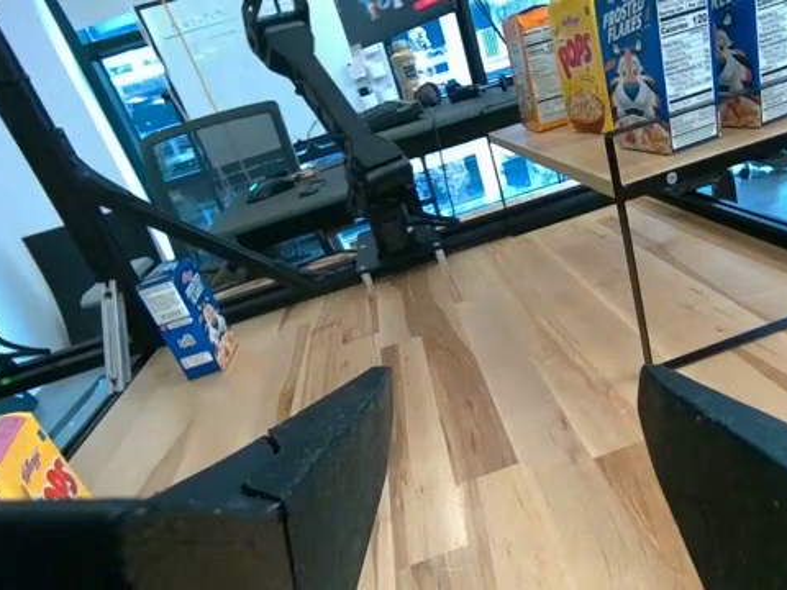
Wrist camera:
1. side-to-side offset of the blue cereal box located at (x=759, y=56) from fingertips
right by 7.0 in
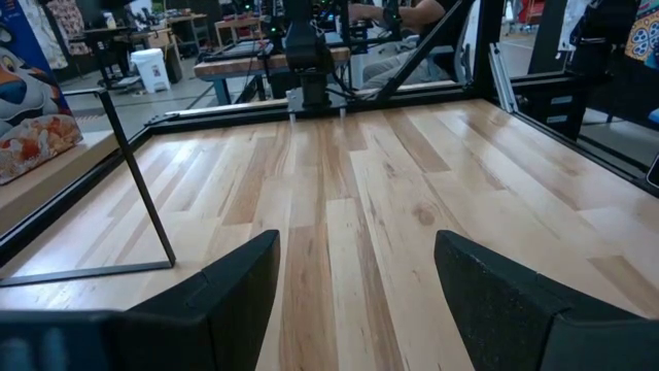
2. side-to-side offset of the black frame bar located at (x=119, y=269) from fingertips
left by 9.1 in
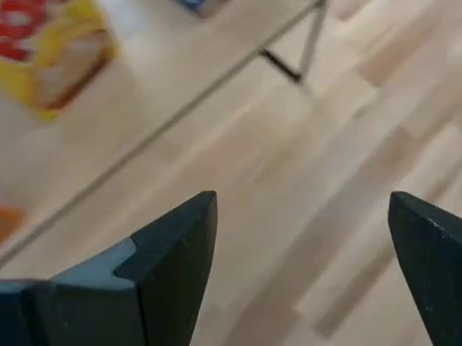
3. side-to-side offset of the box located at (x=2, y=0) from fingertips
left by 5.4 in
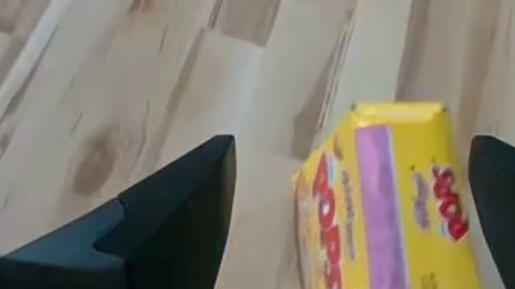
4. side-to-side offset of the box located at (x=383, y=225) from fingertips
right by 0.5 in
